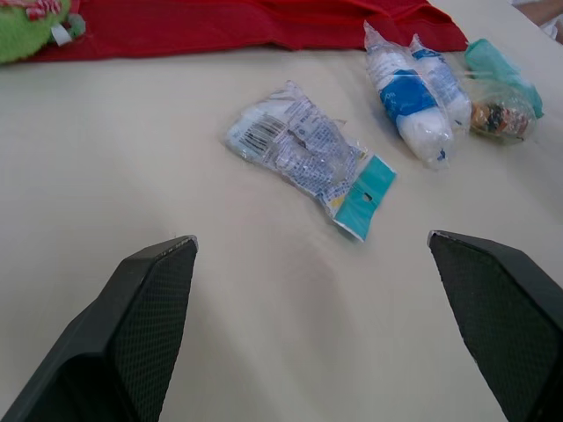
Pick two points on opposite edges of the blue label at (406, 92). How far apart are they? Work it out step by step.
Actual size ≈ 2.9 cm
Endpoints: (383, 104), (424, 85)
Apparent size = √((424 - 383)² + (104 - 85)²) = 45 px
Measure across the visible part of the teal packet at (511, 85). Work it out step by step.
Actual size ≈ 10.2 cm
Endpoints: (468, 47), (542, 112)
Apparent size = √((542 - 468)² + (112 - 47)²) = 98 px
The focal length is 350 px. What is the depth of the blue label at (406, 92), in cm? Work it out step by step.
Distance from the camera = focal length · actual size / apparent size = 350 · 2.9 / 45 = 22.6 cm
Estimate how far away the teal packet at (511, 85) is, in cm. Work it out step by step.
Distance from the camera = focal length · actual size / apparent size = 350 · 10.2 / 98 = 36.4 cm
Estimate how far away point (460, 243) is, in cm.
8.6
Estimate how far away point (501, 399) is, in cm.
7.0
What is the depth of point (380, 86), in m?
0.24
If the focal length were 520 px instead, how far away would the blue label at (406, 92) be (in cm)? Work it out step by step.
Distance from the camera = focal length · actual size / apparent size = 520 · 2.9 / 45 = 33.5 cm
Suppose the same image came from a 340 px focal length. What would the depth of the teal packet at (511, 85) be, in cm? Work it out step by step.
Distance from the camera = focal length · actual size / apparent size = 340 · 10.2 / 98 = 35.4 cm
